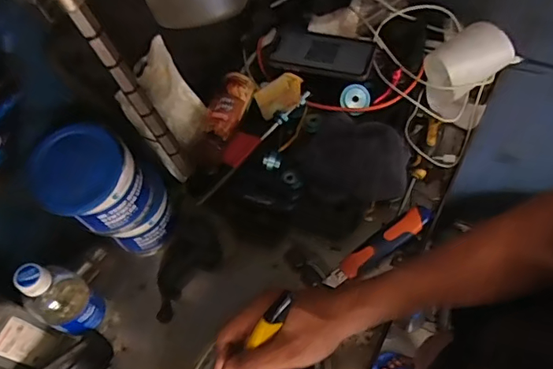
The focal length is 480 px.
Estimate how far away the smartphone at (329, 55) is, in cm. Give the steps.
Edge pixels: (273, 49), (371, 65)
True size across the line of sight ≈ 14.5 cm
Size in pixels = √((371 - 273)² + (65 - 49)²) = 99 px
Distance from the camera = focal length · true size / size in pixels = 480 · 14.5 / 99 = 70.3 cm
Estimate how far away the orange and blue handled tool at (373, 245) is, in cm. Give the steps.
Edge pixels: (327, 286), (429, 209)
True size across the line of sight ≈ 17.1 cm
Size in pixels = √((429 - 327)² + (286 - 209)²) = 128 px
Distance from the camera = focal length · true size / size in pixels = 480 · 17.1 / 128 = 64.1 cm
